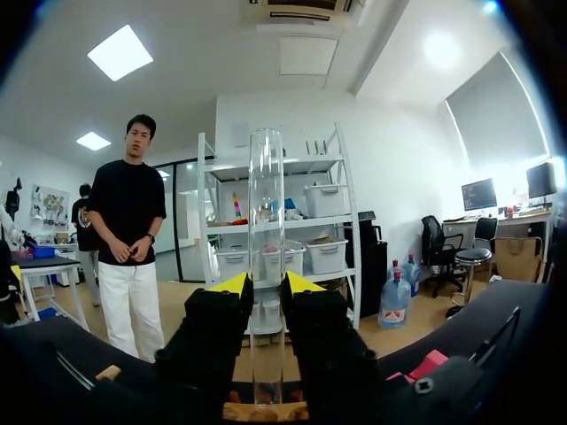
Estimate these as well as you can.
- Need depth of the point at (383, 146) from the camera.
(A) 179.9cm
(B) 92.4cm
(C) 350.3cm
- A
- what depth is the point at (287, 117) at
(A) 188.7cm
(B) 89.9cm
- A
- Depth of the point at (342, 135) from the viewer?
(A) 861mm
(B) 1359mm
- B
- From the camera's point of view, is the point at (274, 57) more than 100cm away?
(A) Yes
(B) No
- A
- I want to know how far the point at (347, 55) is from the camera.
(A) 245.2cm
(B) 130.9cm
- B
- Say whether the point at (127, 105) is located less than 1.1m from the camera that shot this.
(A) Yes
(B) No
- B
